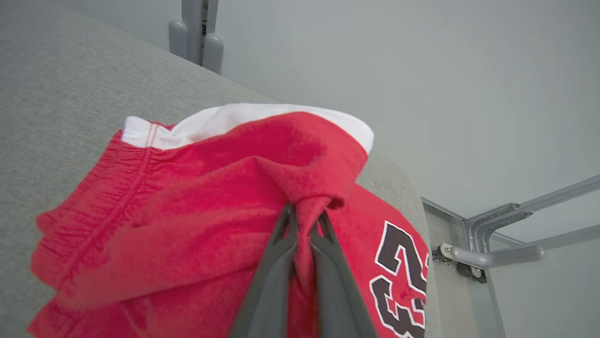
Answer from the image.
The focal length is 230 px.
Query: How far away does point 93,57 sit from the point where this was shot?
Result: Estimated at 22.0 cm.
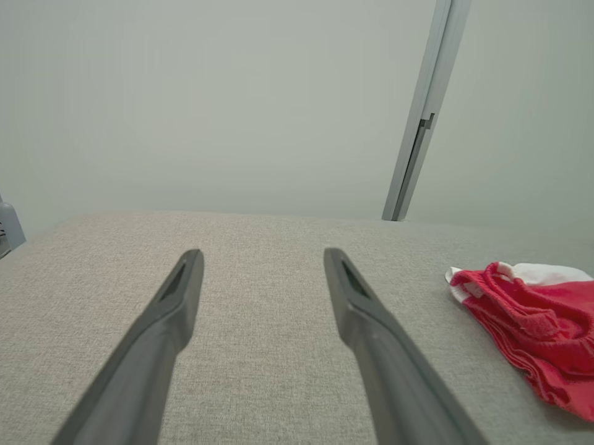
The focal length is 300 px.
Query: How far away does the garment at 556,334 sit from the point where this was shot?
Result: Estimated at 21.9 cm.
